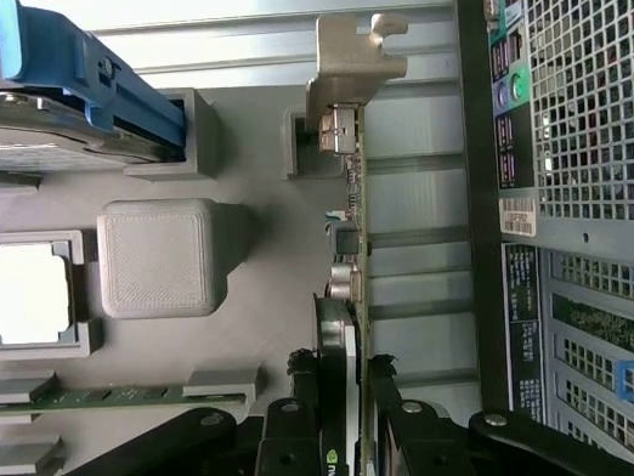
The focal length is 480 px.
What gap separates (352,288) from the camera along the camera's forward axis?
15.5 cm

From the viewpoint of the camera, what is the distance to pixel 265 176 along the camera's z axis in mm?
253

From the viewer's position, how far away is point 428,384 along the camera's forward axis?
26.6 centimetres

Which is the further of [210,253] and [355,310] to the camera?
[355,310]

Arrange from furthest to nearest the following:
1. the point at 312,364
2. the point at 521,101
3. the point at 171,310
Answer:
the point at 521,101 → the point at 312,364 → the point at 171,310

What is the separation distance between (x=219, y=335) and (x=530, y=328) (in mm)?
163

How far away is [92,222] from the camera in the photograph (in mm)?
251

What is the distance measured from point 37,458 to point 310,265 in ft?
0.555

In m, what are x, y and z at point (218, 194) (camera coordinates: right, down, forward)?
(-0.052, -0.023, 0.253)

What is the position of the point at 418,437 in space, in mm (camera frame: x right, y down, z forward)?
(20, 39, 94)

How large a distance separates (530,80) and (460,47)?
0.048m

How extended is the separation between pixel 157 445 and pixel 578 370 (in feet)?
0.656

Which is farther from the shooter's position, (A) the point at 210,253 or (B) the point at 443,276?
(B) the point at 443,276

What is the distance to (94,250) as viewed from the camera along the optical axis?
252mm

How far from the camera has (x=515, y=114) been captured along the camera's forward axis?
218 mm

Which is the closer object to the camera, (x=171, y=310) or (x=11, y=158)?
(x=171, y=310)

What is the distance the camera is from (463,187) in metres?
0.260

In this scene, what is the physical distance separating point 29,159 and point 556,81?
20.4 cm

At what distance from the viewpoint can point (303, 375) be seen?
133mm

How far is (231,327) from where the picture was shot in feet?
0.845

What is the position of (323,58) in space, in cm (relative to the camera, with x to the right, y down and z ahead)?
(0.2, -4.4, 11.6)

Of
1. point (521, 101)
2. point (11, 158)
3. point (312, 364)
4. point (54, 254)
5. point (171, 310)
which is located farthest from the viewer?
point (54, 254)
